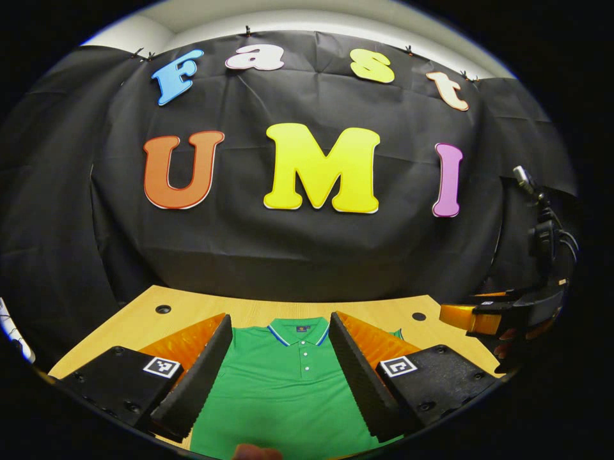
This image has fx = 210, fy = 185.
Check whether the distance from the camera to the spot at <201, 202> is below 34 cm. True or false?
false
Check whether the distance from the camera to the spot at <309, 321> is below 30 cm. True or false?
false
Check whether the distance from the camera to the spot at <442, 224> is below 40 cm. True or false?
false
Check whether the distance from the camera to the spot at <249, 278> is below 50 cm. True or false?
false
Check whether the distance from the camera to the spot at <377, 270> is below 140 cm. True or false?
true
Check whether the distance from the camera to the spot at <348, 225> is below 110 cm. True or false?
true
